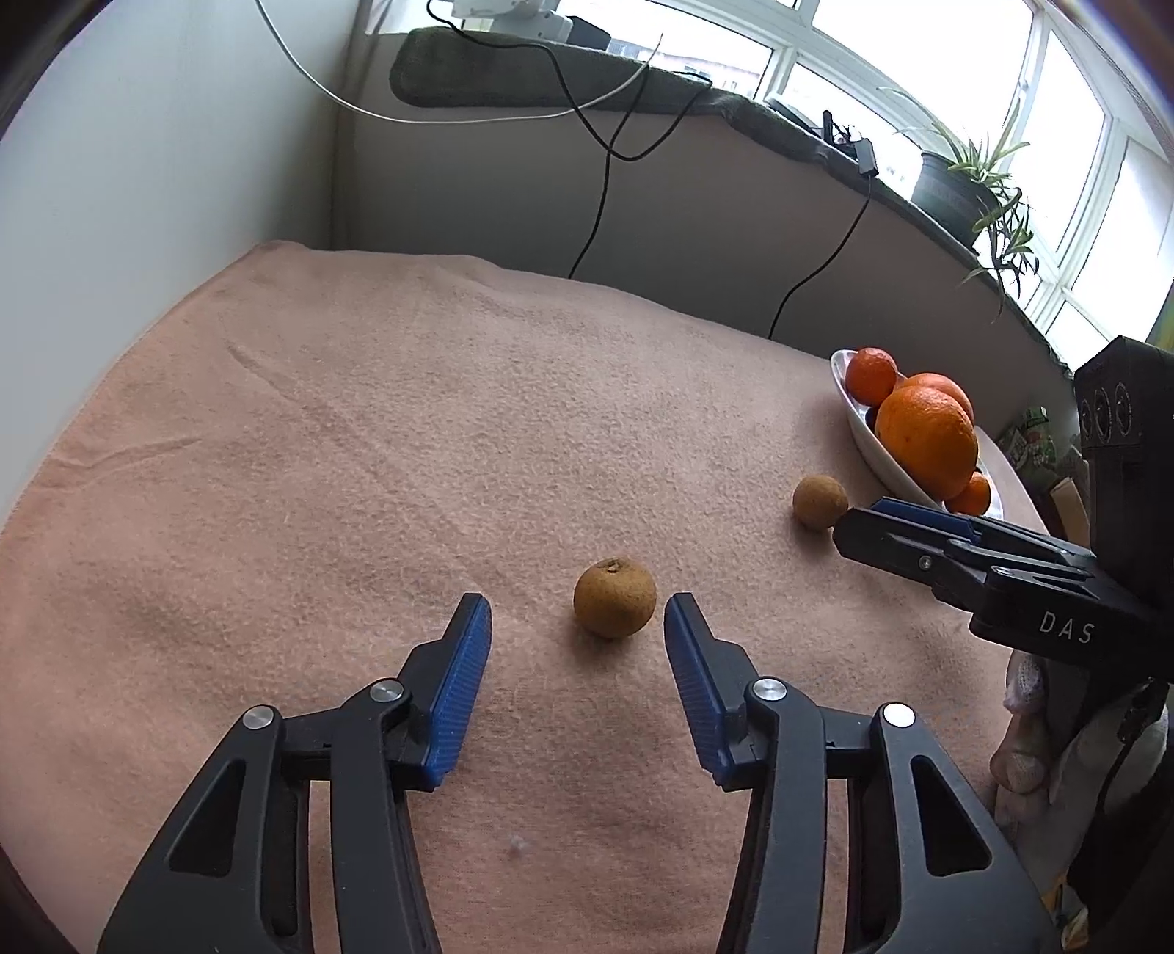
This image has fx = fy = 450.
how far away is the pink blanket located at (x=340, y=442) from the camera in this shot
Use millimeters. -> roughly 158 mm
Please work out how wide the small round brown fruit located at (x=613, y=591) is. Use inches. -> roughly 0.9 in
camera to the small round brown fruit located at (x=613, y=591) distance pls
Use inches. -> roughly 4.9 in
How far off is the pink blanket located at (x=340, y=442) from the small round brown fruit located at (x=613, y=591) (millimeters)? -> roughly 118 mm
